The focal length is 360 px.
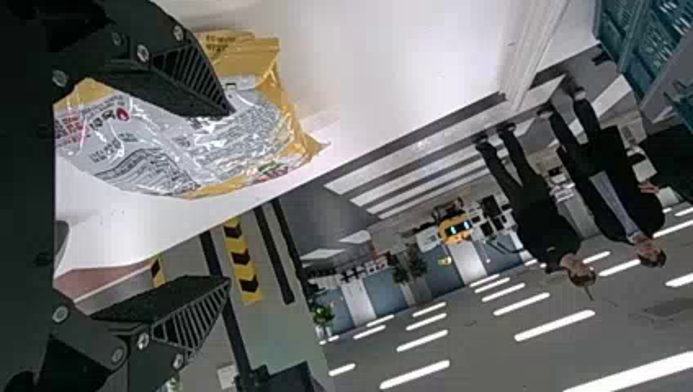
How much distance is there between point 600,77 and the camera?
131.58 inches

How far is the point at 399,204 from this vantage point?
5617 mm

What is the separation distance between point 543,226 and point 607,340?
204.7cm

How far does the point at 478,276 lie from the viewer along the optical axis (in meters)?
11.70

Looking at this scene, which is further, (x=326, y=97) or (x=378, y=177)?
(x=378, y=177)

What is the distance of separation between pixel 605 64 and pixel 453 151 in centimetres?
149.7

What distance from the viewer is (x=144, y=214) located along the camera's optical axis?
510 mm

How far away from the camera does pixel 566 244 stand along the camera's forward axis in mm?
3399

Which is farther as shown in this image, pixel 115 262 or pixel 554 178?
pixel 554 178

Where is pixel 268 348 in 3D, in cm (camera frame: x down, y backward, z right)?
(97.5, -223.1, -52.5)

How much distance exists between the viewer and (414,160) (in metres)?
3.61

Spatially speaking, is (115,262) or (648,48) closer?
(648,48)

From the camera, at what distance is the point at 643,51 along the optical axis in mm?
380

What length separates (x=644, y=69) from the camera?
393mm

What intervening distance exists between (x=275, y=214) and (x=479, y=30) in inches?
100.71

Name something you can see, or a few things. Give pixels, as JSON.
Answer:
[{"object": "snack bag", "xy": [252, 147]}]

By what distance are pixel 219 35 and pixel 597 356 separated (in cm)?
506.5

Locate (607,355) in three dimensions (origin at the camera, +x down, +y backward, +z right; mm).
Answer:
(1798, -3924, 2846)
